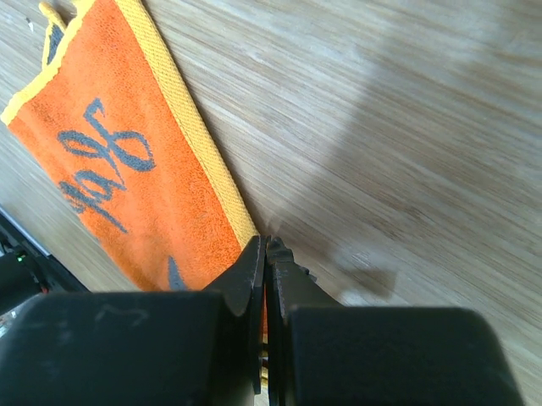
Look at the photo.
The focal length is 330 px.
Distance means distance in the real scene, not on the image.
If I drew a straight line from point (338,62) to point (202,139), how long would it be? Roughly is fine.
around 7 cm
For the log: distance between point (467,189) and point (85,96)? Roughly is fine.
around 18 cm
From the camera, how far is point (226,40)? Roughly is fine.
around 12 cm
